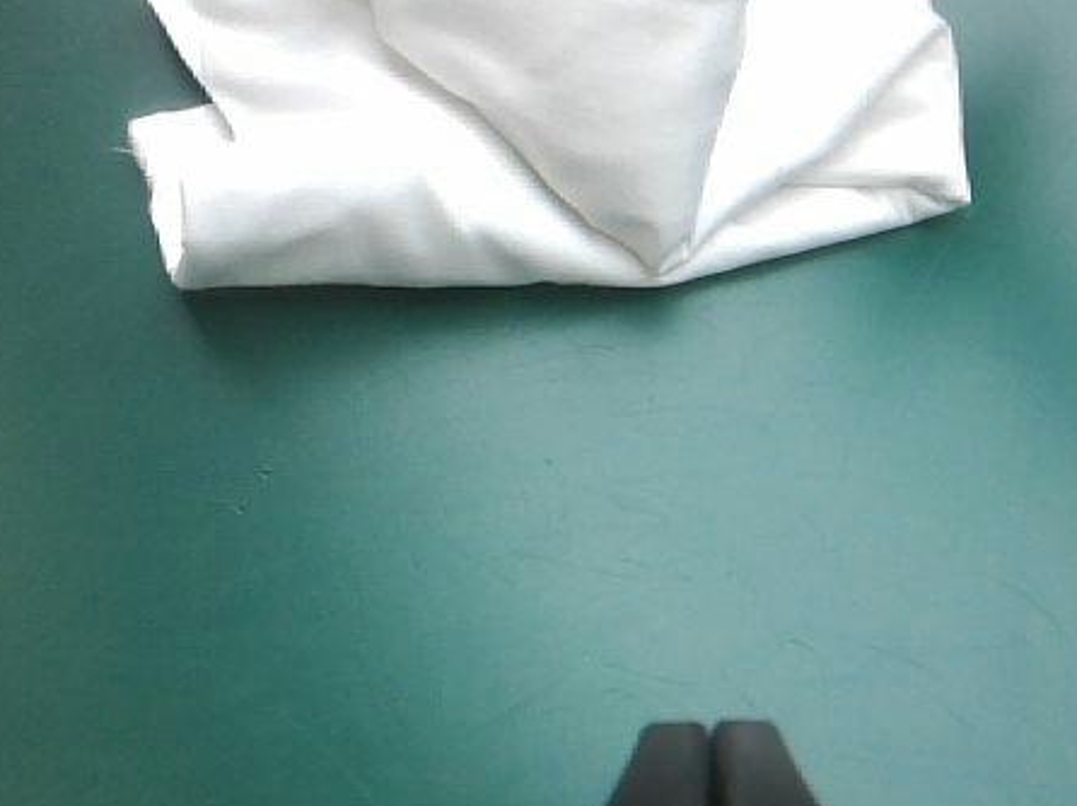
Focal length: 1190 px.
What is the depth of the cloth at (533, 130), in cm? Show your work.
Real size: about 28.2 cm
Edge pixels: (131, 130), (959, 130)
Apparent size = 959 - 131 = 828 px
Distance from the camera = focal length * real size / apparent size = 1190 * 28.2 / 828 = 40.5 cm
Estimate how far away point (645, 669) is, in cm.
36.9
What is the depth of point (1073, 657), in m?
0.382
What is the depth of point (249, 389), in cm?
38.5
